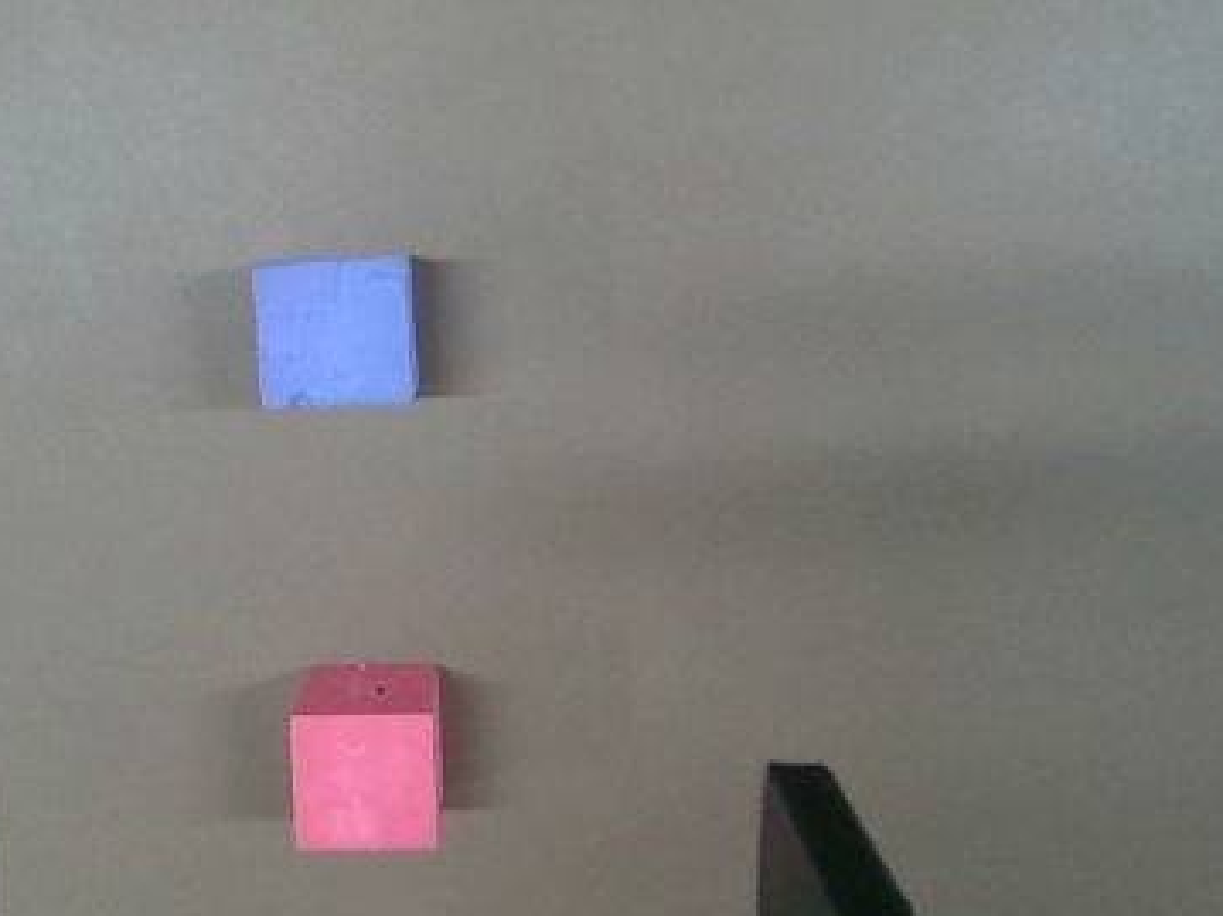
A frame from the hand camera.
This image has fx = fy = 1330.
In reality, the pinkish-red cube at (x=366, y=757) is 6 cm wide.
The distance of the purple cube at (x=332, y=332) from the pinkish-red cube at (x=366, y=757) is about 18 cm.
